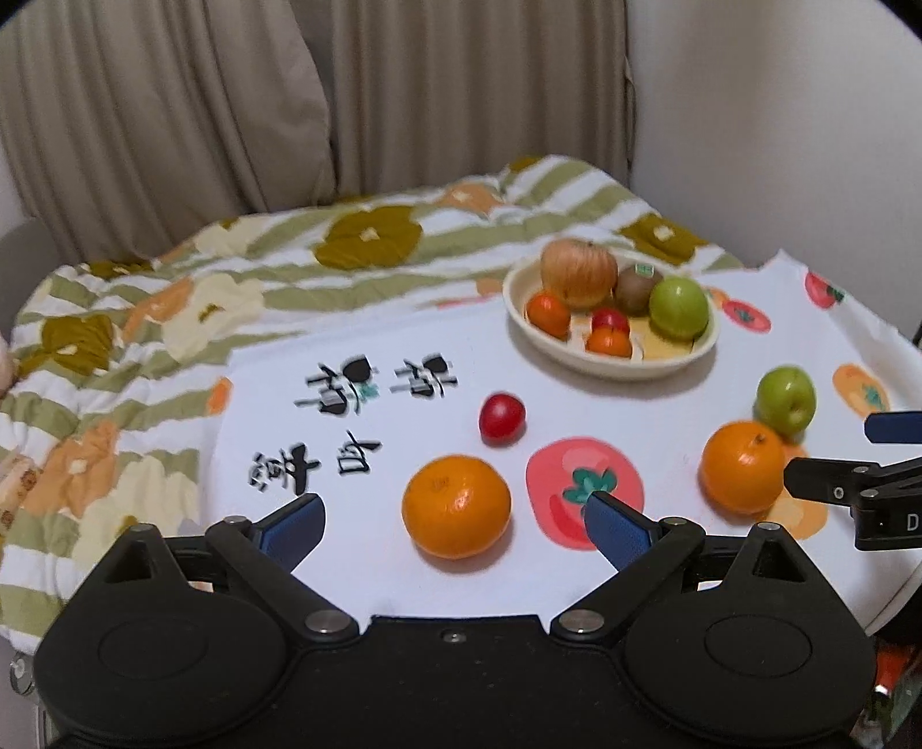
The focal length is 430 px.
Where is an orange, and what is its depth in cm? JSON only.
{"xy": [456, 506], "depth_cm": 21.0}
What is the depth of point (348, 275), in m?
0.863
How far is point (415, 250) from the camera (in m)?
0.868
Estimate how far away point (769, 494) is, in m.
0.203
